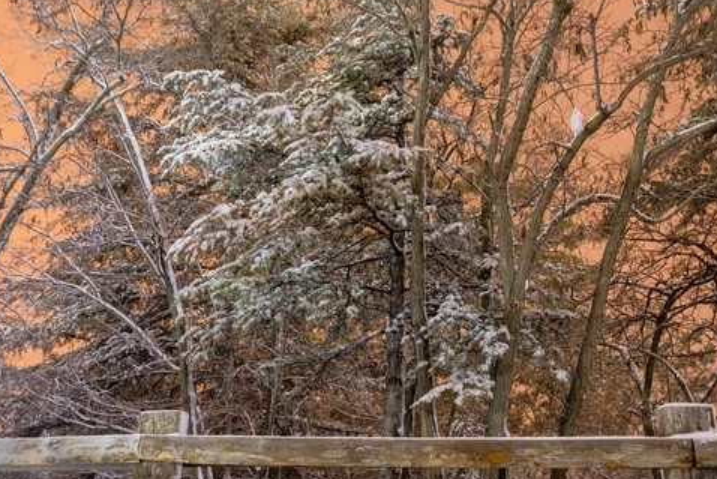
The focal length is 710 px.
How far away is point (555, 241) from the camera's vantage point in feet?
33.0

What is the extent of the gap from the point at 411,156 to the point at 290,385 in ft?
21.3

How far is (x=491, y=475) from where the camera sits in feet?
21.0

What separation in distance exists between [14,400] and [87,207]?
3.65m

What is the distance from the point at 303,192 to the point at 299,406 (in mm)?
5133

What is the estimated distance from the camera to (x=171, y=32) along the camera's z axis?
11.0 metres

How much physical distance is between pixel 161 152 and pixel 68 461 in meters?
6.25

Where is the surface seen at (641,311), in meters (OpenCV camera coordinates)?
(4.38, 1.11, 10.47)

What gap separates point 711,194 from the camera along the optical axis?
928 centimetres

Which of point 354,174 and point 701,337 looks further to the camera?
point 701,337

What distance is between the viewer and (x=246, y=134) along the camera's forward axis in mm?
8181

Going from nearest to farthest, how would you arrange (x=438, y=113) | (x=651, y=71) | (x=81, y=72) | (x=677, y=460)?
(x=677, y=460), (x=651, y=71), (x=438, y=113), (x=81, y=72)

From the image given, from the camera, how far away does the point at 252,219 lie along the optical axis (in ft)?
25.9

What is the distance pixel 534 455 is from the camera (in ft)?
12.3

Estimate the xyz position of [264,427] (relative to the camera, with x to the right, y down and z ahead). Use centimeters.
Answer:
(-151, 313, 1187)

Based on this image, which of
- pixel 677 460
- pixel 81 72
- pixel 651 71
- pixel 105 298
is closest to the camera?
pixel 677 460

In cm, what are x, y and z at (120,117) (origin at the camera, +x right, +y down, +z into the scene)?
(-314, -161, 1007)

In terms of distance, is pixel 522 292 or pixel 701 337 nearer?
pixel 522 292

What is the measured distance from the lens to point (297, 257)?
8.58 m

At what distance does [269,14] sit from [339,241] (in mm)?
3838

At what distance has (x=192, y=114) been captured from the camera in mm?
8690

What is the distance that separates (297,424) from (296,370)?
1.37 m
